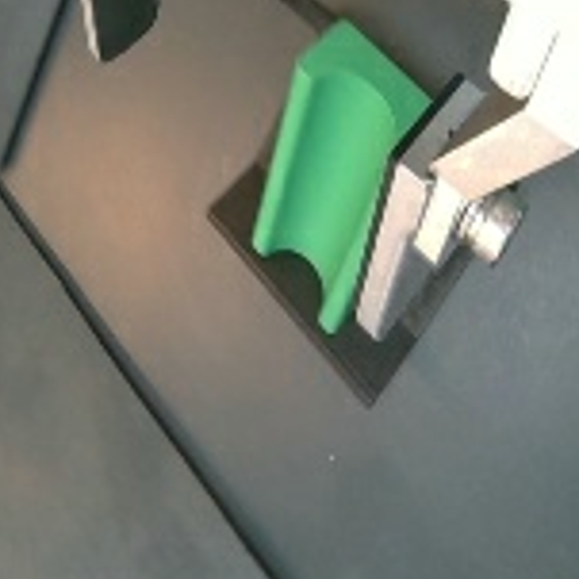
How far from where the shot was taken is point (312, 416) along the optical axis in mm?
367

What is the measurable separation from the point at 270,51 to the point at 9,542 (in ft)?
0.921

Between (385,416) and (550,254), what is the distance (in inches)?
4.21

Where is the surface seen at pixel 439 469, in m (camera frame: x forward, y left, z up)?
(0.342, -0.081, -0.074)

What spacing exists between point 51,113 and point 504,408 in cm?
33.1

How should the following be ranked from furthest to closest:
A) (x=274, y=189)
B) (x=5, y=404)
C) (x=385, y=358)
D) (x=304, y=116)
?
(x=5, y=404) → (x=385, y=358) → (x=274, y=189) → (x=304, y=116)

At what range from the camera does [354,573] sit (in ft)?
1.210

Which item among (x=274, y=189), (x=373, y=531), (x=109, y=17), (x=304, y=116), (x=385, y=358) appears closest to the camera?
(x=109, y=17)

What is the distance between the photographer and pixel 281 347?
37.0 centimetres

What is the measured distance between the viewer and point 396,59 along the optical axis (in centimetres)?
32.6

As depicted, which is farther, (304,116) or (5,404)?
(5,404)

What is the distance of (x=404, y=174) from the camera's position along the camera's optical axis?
11.7 cm

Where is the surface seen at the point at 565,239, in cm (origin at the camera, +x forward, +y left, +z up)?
(30.7, -13.2, 1.8)

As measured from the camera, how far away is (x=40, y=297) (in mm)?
419

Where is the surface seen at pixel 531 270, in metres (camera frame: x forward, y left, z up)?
(0.314, -0.119, 0.007)

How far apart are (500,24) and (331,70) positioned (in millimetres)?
106

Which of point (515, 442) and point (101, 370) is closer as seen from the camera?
point (515, 442)

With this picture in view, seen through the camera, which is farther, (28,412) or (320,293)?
(28,412)

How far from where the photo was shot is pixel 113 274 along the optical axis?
0.414 m

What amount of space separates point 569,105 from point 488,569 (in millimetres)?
283

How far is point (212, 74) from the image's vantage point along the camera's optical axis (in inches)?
14.45

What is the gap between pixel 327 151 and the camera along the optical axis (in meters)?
0.281

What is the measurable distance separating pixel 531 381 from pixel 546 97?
9.59 inches
